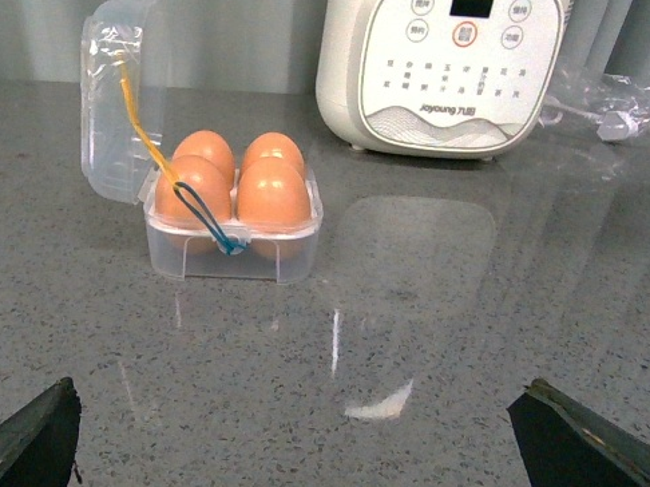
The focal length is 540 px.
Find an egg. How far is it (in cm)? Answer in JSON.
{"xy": [209, 145], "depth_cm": 31.8}
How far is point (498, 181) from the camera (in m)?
0.463
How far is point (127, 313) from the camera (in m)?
0.271
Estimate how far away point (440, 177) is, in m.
0.461
